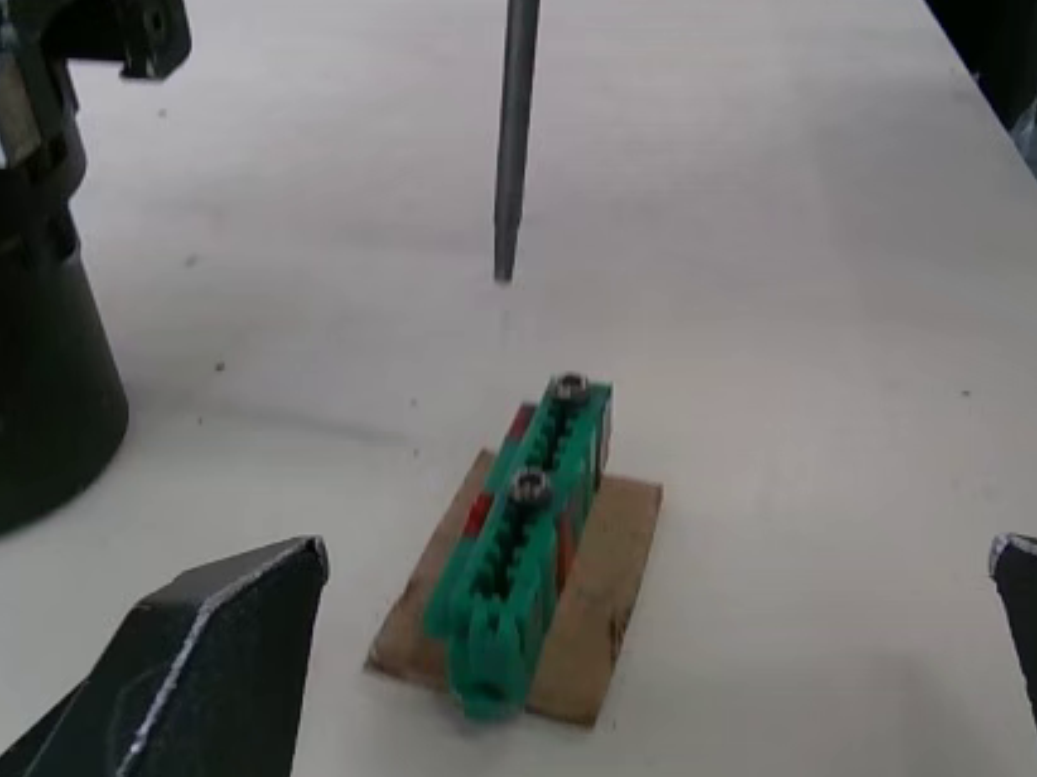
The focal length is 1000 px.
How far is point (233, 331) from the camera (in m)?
0.173
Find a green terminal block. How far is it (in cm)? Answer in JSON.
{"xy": [493, 601], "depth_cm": 11.0}
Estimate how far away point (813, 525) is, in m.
0.139
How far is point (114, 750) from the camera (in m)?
0.064
